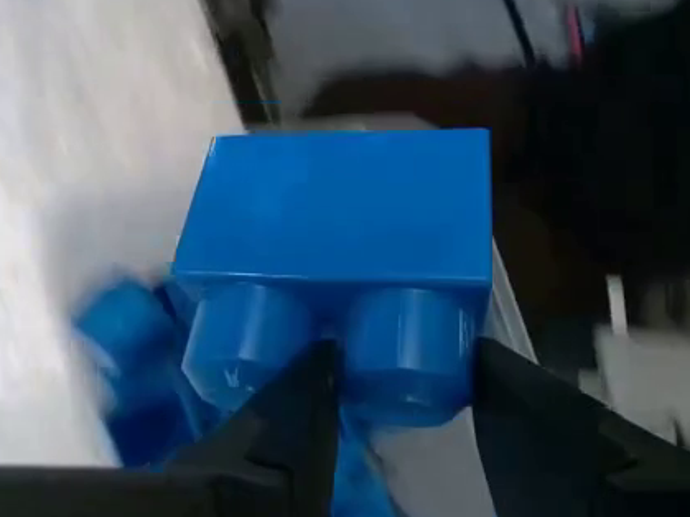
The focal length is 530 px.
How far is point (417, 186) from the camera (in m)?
0.11
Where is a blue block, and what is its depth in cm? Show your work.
Pixel: (336, 246)
Endpoints: (178, 280), (489, 276)
Size in the image = √((489 − 178)² + (280 − 276)²) = 311 px
Physical size ≈ 6.1 cm
Distance = focal length × physical size ÷ size in the image = 530 × 6.1 ÷ 311 = 10.4 cm
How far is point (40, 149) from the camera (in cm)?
29.5
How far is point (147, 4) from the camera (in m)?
0.35
